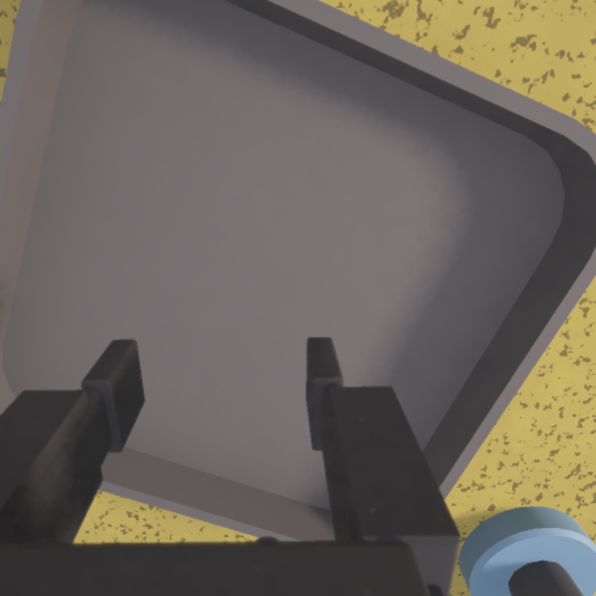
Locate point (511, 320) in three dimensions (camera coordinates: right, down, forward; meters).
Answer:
(0.119, 0.012, 0.243)

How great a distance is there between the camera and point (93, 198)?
0.211m

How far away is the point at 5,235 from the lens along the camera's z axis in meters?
0.196

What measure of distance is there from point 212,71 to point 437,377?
0.690 ft

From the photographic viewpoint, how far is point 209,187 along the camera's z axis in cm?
21.3

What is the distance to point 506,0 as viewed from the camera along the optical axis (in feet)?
0.636

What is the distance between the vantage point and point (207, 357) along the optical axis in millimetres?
248

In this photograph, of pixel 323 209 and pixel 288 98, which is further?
pixel 323 209

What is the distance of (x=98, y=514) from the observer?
29.0cm

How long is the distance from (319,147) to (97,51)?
11.5 centimetres

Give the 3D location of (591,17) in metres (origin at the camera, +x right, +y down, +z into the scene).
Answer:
(0.137, -0.131, 0.199)

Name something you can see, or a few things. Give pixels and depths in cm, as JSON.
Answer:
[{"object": "tray", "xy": [263, 225], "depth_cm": 22.1}]

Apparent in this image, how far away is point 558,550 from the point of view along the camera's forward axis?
0.963ft

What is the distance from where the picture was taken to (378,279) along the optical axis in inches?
9.30

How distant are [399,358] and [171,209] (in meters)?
0.156

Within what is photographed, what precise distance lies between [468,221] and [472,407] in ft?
0.347
